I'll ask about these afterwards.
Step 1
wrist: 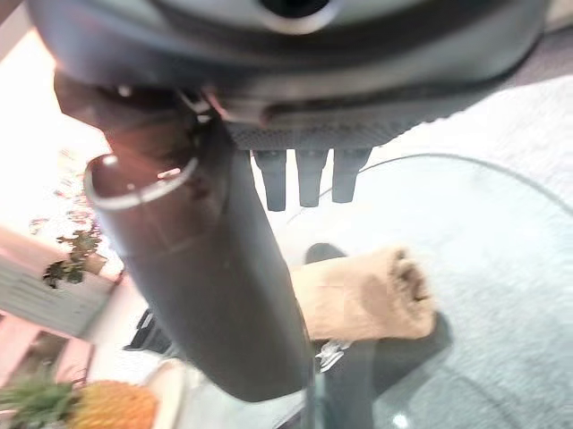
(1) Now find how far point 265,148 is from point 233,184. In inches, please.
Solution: 0.7 inches
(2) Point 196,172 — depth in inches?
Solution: 2.2 inches
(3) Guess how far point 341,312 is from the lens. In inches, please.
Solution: 10.1 inches
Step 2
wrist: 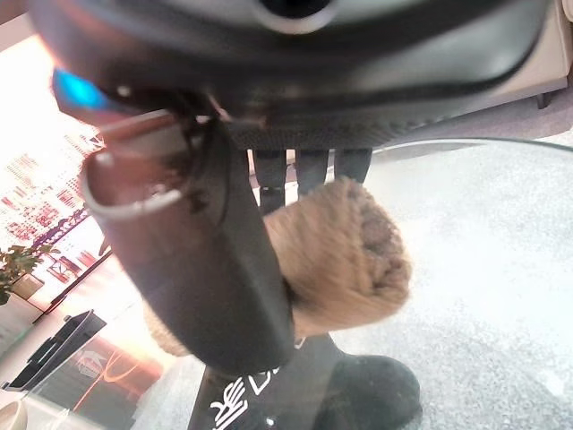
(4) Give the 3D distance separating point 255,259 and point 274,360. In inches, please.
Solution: 1.5 inches
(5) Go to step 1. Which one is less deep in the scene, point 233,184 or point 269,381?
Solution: point 233,184
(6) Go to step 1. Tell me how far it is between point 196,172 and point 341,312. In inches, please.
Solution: 9.2 inches
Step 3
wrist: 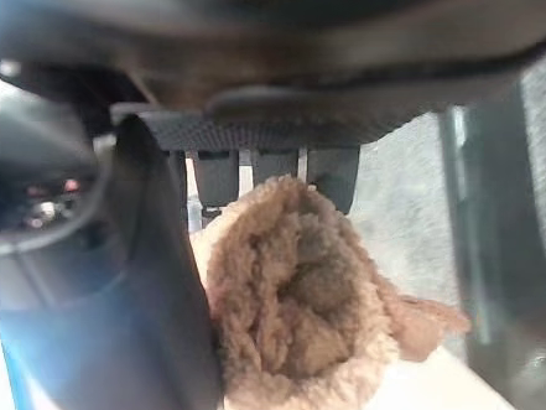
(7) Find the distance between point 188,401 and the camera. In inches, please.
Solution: 3.0 inches
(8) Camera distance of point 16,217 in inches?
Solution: 2.1 inches
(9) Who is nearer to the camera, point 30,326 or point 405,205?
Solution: point 30,326
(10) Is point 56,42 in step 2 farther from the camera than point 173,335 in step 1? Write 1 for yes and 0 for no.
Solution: 0
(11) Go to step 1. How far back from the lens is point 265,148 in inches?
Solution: 2.9 inches
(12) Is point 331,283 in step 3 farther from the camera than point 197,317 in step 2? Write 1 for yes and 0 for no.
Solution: 1
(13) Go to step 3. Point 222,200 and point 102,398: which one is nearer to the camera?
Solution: point 102,398
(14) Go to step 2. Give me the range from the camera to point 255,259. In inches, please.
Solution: 2.8 inches
